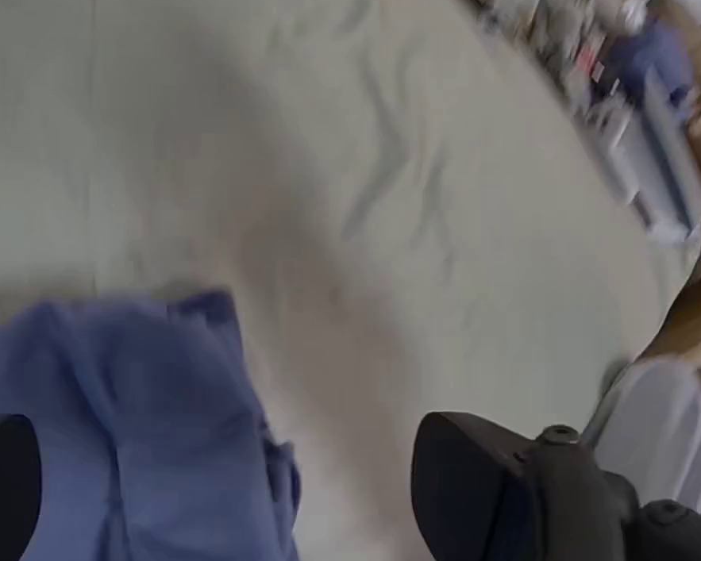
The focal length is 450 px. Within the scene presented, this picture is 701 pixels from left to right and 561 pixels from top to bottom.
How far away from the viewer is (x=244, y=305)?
22.8cm

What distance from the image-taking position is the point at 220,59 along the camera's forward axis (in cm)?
27.8

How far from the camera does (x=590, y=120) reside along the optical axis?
54.9 cm

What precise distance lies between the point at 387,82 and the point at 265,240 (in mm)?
202

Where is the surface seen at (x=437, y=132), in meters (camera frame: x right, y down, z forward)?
(0.078, -0.122, 0.370)

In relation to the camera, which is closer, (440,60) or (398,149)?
(398,149)

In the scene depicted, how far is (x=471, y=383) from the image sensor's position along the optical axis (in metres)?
0.290

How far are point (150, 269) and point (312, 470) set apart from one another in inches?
5.13

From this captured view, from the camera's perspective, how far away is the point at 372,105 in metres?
0.340

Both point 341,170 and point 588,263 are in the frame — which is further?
point 588,263

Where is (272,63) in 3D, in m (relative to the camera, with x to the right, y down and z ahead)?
(-0.052, -0.160, 0.302)

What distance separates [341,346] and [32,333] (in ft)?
0.519

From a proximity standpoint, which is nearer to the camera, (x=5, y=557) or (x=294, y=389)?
(x=5, y=557)

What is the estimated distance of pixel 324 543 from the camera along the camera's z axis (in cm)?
20.7

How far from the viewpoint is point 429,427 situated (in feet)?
0.374

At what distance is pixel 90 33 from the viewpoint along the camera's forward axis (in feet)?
0.759

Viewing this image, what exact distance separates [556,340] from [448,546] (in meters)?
0.301
